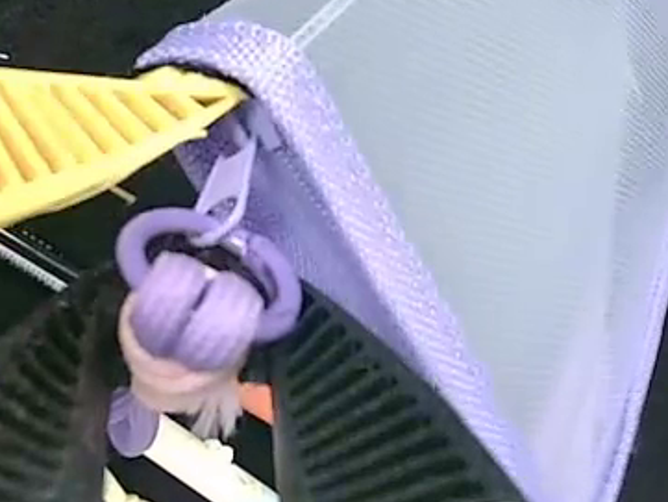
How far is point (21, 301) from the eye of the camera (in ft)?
0.75

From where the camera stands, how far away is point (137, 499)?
0.24 m

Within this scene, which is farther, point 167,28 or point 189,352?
point 167,28

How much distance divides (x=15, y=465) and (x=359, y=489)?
36 millimetres

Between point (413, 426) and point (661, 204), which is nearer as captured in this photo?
point (413, 426)

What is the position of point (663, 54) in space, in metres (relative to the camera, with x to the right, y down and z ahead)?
(0.108, -0.065, 0.285)

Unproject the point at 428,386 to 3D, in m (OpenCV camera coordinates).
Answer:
(0.011, 0.016, 0.103)

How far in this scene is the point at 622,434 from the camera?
285mm

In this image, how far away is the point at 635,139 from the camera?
0.28 metres

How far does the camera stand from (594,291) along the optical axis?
0.907 feet

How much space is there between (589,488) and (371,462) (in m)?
0.20

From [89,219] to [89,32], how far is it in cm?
5.4

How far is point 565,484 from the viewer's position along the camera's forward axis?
0.887 feet

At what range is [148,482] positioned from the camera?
241 millimetres

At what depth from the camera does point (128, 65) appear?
23.5 cm

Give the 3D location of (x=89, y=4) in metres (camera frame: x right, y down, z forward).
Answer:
(-0.070, -0.070, 0.230)

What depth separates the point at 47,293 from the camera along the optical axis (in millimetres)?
230

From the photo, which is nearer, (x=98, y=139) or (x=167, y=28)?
(x=98, y=139)

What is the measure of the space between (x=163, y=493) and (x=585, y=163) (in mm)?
160

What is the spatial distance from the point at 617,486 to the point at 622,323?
0.05m

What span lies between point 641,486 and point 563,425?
46mm
